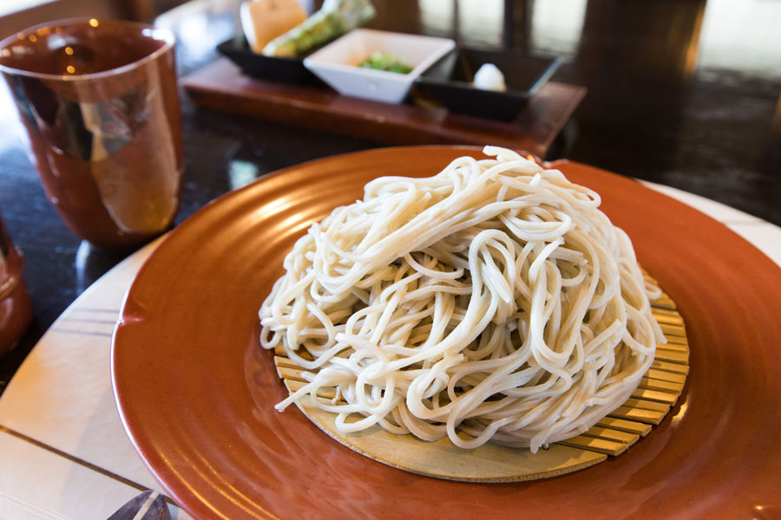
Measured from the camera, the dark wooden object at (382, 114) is 53.4 centimetres away.
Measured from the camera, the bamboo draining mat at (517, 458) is 33.8 centimetres away.
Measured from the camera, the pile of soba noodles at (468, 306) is 36.2 centimetres away.
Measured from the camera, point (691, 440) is 33.9 centimetres away.
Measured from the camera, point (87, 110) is 40.0 centimetres away.
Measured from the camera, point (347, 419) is 34.9 centimetres away.
